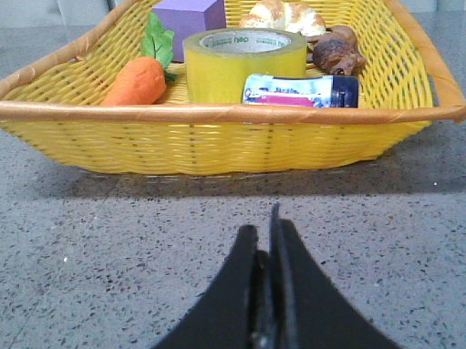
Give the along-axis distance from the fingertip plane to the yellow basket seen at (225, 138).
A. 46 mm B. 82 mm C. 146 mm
C.
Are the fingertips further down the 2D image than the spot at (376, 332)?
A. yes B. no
B.
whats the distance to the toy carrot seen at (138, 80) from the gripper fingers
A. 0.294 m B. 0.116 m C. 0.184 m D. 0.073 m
A.
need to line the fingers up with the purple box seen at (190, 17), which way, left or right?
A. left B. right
A.
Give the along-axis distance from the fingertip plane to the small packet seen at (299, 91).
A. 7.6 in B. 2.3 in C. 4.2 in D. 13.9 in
A.
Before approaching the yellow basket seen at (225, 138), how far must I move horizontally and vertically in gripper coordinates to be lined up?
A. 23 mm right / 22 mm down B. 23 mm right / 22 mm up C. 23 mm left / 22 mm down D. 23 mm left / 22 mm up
C.
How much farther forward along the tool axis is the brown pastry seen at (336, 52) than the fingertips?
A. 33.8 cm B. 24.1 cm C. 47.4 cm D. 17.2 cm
A.
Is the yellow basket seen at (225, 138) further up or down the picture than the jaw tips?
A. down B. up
B.
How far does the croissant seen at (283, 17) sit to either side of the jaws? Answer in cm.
2.0 cm right
